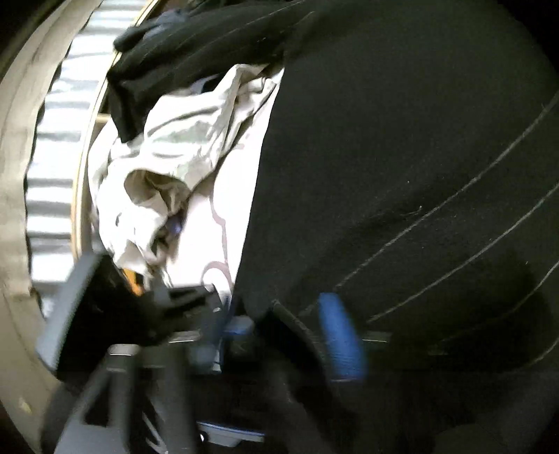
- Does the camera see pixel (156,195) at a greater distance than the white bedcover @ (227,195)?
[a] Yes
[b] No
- a
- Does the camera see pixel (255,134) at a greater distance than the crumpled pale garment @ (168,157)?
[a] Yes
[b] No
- b
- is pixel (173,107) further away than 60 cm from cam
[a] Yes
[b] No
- b
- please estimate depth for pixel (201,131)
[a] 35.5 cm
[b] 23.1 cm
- b
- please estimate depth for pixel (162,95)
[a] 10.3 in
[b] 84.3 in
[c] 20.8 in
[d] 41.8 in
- a
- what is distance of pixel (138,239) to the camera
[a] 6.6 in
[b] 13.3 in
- b
